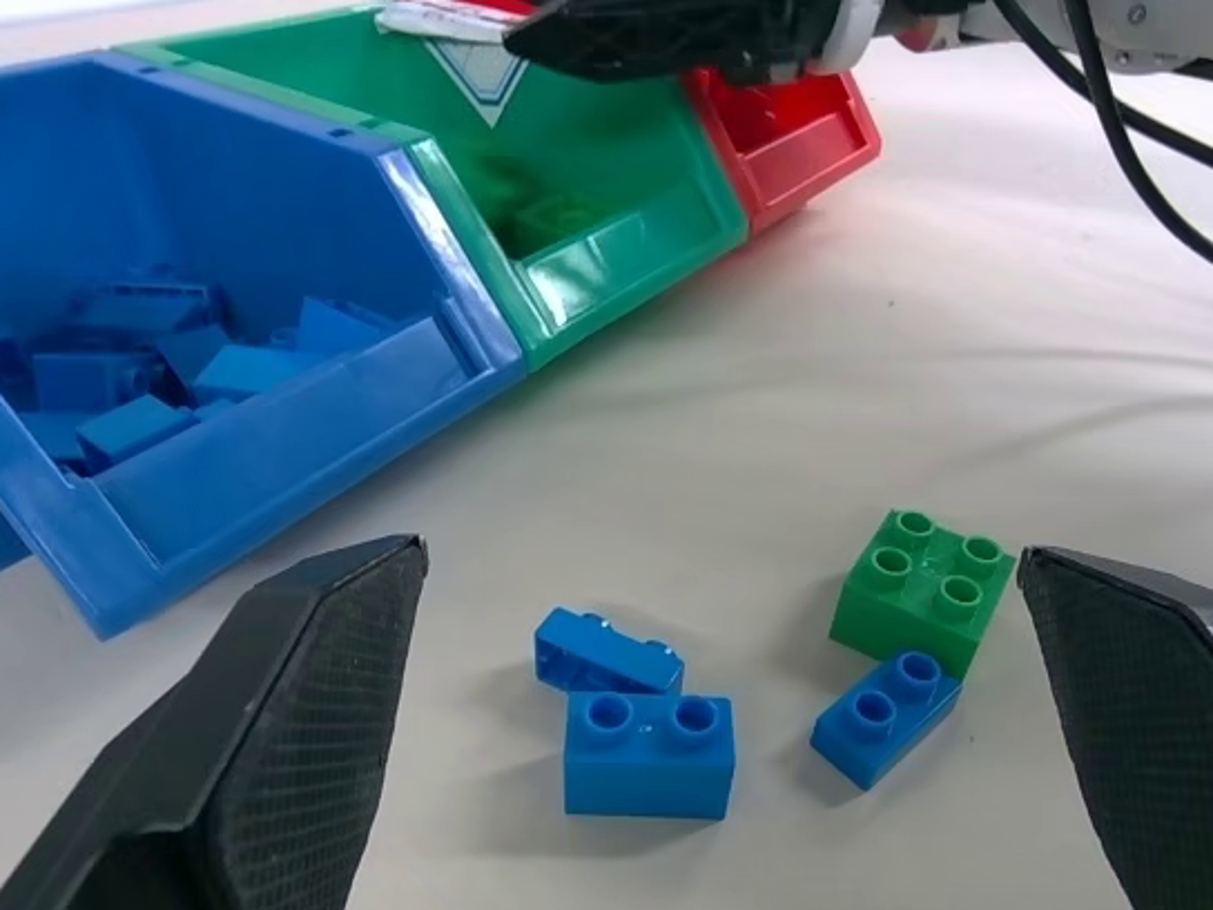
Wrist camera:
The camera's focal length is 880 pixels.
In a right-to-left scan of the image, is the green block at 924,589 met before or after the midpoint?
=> before
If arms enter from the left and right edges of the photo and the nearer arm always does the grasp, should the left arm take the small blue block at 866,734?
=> no
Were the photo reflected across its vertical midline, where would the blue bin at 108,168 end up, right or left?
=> right
